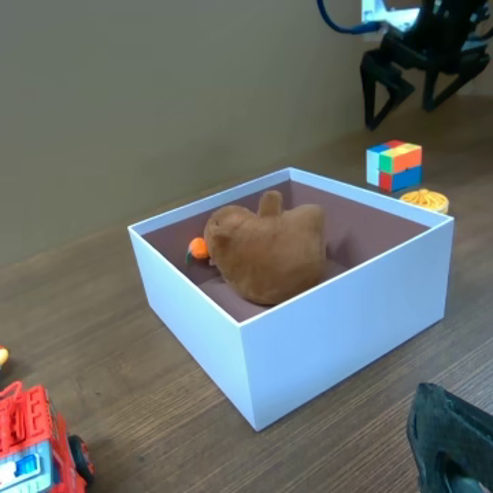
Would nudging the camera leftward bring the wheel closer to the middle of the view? yes
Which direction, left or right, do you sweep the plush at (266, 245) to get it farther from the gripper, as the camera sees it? right
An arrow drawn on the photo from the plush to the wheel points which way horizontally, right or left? left
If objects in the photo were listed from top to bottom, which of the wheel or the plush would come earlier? the plush
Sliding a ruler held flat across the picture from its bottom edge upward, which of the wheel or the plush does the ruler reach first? the wheel
